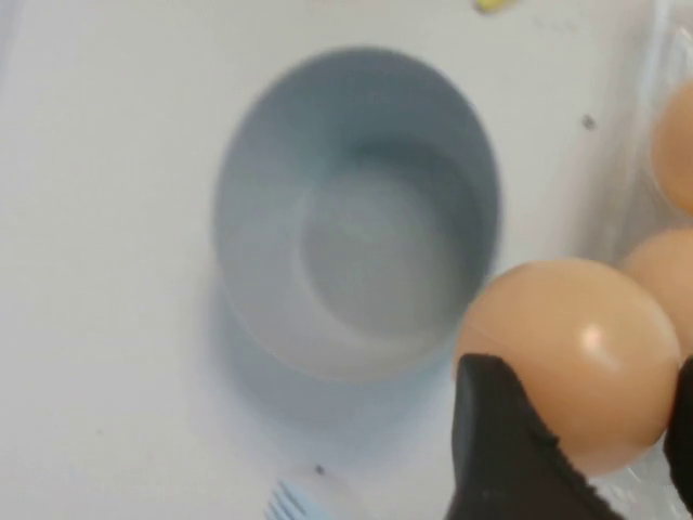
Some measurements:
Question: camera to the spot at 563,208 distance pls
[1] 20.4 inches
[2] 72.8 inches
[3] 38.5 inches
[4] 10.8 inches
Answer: 4

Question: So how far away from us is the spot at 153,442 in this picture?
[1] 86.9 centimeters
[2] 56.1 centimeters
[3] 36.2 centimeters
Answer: 3

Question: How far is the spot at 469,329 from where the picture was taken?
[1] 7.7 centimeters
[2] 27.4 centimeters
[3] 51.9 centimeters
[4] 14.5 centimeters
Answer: 4

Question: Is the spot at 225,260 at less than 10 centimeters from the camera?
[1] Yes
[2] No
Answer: 2

